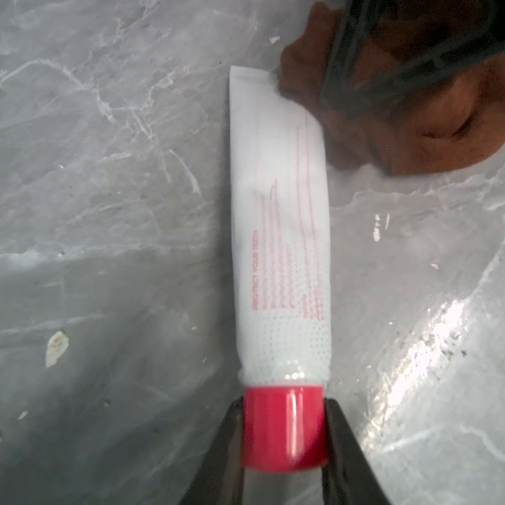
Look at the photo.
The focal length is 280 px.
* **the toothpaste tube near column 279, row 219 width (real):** 3.8 centimetres
